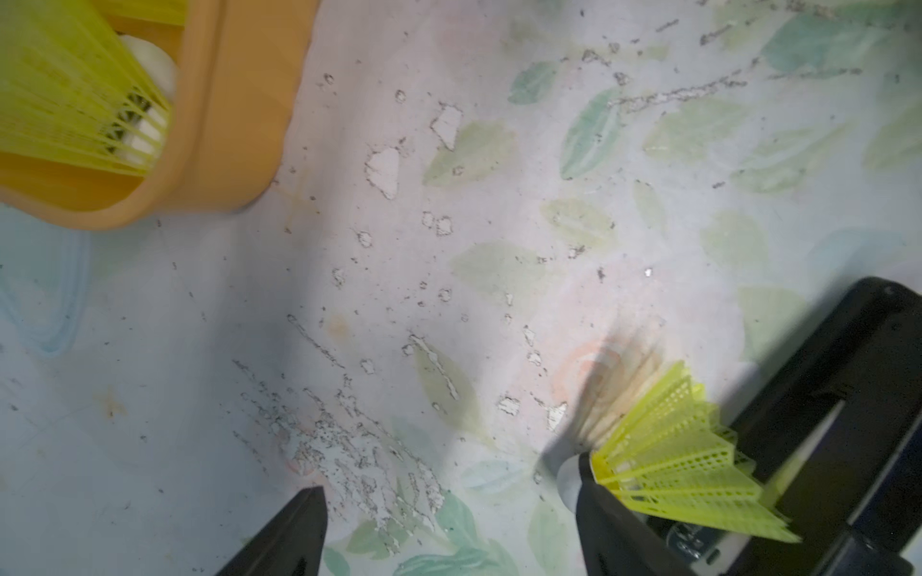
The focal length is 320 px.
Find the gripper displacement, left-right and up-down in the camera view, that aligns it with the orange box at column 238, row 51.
Left 70 millimetres, up 111 millimetres.
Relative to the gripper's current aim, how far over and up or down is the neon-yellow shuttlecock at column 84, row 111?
Left 134 millimetres, up 95 millimetres.
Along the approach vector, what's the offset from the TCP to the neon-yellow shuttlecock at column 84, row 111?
Approximately 74 millimetres.
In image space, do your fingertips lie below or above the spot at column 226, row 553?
Above.
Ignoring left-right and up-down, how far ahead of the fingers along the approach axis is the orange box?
Approximately 69 millimetres.
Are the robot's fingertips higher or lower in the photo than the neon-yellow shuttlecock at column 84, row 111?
Lower.
